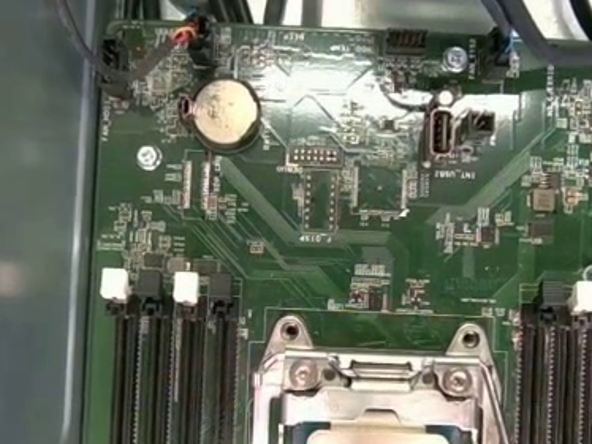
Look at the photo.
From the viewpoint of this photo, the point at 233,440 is 18.7 centimeters away.
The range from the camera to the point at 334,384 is 18.6 centimeters.
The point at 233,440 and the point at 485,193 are 10.9 centimeters apart.
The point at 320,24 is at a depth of 21.9 centimeters.
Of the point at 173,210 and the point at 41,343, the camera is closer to the point at 41,343.
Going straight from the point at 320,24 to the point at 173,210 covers 8.1 centimeters.
